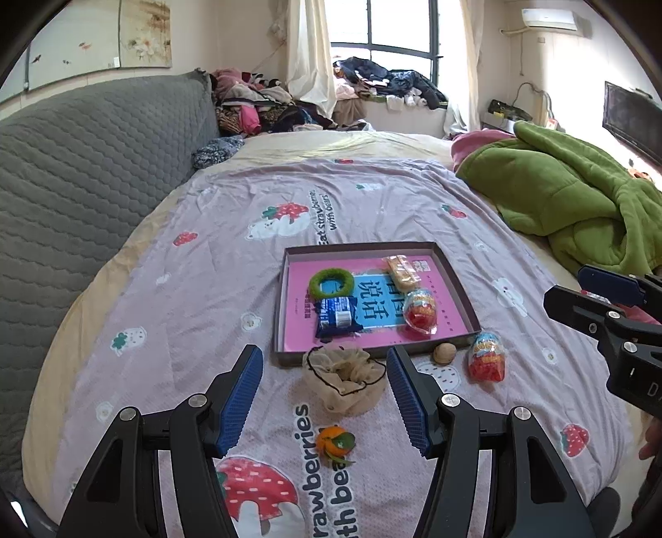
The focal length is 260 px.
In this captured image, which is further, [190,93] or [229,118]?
[229,118]

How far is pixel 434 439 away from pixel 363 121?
2586mm

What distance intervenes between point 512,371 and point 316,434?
29.5cm

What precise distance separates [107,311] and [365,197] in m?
0.694

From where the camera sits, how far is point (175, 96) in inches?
33.93

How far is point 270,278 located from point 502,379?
408 mm

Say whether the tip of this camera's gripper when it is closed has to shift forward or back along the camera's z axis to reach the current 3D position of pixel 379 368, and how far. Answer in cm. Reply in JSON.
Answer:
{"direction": "forward", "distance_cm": 17.4}

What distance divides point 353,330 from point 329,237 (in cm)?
24.9

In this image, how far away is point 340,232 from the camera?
554 millimetres

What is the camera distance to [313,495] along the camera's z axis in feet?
0.658

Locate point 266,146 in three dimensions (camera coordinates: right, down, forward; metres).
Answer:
(-0.329, -0.747, 1.219)

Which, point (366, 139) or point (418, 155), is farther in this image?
point (366, 139)

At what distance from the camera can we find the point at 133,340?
0.340m

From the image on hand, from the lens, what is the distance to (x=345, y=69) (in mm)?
1988

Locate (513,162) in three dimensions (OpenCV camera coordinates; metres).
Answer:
(0.566, -0.370, 0.555)

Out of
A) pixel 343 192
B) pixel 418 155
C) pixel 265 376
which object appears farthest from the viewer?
pixel 418 155

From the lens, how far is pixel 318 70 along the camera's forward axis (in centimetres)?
171.8

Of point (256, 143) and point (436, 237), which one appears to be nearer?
point (436, 237)

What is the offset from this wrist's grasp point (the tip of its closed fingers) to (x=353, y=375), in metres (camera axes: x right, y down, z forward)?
(0.032, 0.074, 0.159)

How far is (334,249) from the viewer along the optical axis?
0.484m

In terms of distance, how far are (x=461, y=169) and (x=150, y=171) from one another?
1.147 m

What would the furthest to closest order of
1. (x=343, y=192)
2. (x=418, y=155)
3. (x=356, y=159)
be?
(x=418, y=155), (x=356, y=159), (x=343, y=192)

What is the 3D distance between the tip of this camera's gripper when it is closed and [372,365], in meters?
0.194

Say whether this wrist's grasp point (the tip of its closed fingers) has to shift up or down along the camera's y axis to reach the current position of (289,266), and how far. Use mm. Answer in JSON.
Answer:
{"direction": "up", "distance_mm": 67}

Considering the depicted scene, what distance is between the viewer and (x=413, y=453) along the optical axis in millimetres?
229

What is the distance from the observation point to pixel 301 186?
2.388 feet

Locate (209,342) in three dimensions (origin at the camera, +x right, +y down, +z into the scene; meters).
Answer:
(-0.176, 0.088, 0.351)
